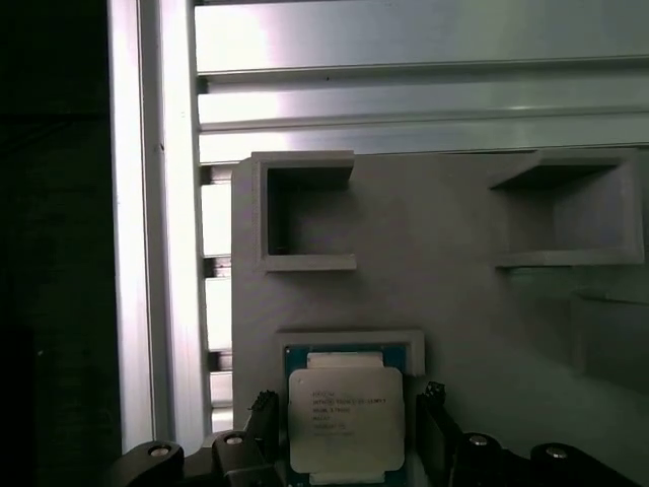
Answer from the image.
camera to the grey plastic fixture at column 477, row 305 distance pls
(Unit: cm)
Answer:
16.7 cm
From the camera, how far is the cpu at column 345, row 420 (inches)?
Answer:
5.8 in
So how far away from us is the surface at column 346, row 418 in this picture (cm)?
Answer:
14.8 cm
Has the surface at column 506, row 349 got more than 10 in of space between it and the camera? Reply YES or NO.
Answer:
NO
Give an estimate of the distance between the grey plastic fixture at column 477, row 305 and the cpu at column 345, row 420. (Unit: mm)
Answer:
71 mm
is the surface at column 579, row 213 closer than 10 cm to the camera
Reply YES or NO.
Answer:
NO
